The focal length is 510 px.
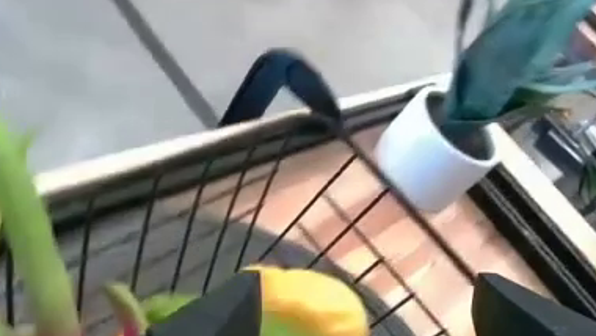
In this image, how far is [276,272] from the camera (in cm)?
25.3

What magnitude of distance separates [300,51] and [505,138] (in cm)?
156.5

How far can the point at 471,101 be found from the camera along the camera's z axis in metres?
0.422

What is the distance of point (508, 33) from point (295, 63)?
17.4 centimetres

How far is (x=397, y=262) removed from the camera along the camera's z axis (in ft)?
1.334

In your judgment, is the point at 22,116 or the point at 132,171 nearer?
the point at 132,171

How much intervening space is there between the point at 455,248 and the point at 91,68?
1368 mm

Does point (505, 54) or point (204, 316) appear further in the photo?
point (505, 54)

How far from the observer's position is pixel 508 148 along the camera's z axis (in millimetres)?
629

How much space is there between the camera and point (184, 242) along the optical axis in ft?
1.036

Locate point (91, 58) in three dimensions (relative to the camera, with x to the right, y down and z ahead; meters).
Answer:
(-0.607, -0.319, 1.570)

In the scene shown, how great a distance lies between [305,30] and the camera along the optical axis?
7.362ft

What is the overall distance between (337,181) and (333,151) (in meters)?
0.037

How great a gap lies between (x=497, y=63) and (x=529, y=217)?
8.87 inches

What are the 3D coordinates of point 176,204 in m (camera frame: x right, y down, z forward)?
(-0.080, 0.025, 0.341)

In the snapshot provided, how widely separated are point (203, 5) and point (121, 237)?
6.073 ft

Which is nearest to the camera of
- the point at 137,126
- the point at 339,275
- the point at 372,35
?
the point at 339,275

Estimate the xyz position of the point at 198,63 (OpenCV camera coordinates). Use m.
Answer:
(-0.334, -0.350, 1.780)

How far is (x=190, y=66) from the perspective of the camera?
1751 millimetres

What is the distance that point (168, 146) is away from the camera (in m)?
0.373

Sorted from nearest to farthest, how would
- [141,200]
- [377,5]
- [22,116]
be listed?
[141,200]
[22,116]
[377,5]

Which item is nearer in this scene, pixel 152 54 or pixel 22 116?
pixel 22 116

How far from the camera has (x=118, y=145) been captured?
4.614 feet
